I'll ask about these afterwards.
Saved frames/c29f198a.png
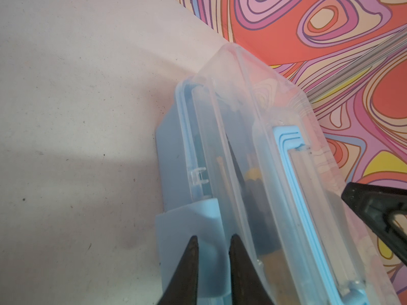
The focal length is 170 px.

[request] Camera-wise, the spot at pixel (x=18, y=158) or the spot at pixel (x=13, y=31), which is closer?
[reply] The spot at pixel (x=18, y=158) is nearer.
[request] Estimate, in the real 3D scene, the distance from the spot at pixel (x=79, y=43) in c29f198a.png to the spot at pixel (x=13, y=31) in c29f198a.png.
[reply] It comes to 4.7 cm.
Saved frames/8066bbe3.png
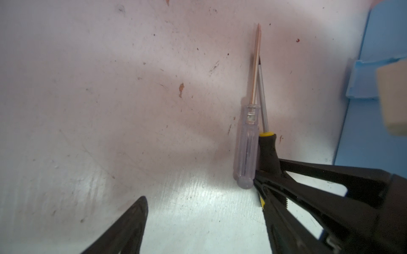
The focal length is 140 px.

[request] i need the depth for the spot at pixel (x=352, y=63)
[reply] Maybe 20.7 cm.
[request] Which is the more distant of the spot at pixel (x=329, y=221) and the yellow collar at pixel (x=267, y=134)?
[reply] That would be the yellow collar at pixel (x=267, y=134).
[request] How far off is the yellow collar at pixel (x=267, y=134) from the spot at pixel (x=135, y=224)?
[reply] Close to 13.0 cm.
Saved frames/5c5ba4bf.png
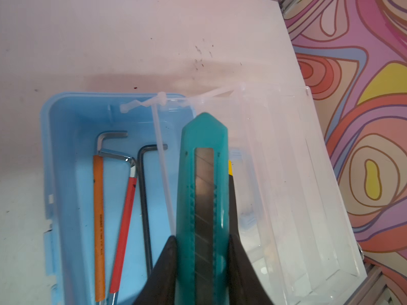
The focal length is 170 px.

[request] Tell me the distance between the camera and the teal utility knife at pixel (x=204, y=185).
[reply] Its depth is about 8.2 cm.
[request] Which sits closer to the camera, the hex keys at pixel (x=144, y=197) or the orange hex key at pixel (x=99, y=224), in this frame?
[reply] The orange hex key.
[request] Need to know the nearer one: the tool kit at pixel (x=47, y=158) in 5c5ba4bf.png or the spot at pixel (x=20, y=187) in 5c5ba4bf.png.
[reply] the tool kit at pixel (x=47, y=158) in 5c5ba4bf.png
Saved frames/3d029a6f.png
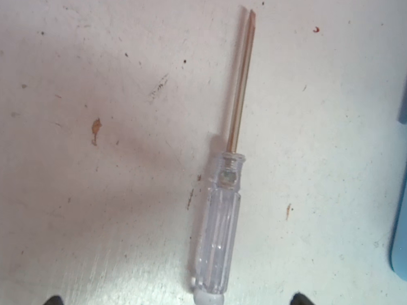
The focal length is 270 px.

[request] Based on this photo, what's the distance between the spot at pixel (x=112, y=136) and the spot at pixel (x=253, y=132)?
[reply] Approximately 8.0 cm.
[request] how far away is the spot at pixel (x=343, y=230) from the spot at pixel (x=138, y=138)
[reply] Roughly 15.8 cm.
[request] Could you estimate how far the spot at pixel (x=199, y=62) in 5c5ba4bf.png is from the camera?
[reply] 32.8 cm, roughly.
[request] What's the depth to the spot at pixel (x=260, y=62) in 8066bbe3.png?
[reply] It's 14.4 cm away.
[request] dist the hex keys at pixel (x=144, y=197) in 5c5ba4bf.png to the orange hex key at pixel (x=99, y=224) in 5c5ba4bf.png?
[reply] My estimate is 5.9 cm.
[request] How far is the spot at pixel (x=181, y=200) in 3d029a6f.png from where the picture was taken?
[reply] Close to 13.8 cm.
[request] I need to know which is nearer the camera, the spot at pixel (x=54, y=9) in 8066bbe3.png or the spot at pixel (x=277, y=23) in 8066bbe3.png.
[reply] The spot at pixel (x=54, y=9) in 8066bbe3.png, it seems.
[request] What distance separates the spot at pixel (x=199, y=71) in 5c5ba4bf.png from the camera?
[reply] Approximately 32.4 cm.
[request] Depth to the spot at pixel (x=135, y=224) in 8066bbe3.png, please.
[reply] I'd estimate 7.9 cm.
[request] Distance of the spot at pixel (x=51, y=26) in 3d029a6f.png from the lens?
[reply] Depth: 10.6 cm.
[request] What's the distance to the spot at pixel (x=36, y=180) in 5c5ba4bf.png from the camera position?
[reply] I'd say 19.5 cm.
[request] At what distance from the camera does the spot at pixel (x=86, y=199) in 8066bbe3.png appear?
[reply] Close to 9.8 cm.
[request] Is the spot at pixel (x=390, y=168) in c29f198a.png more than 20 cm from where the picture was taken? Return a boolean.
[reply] True
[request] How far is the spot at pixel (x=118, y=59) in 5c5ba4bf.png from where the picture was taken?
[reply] 26.1 cm from the camera.
